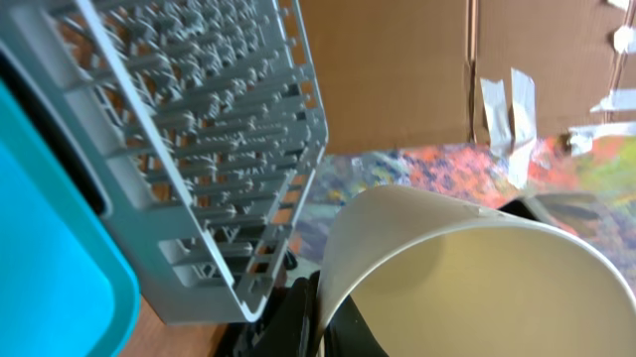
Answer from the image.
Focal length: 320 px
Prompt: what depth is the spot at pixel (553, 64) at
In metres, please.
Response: 0.777

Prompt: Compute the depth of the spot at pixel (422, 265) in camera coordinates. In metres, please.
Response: 0.133

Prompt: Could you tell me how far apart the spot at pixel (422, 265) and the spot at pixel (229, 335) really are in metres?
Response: 0.407

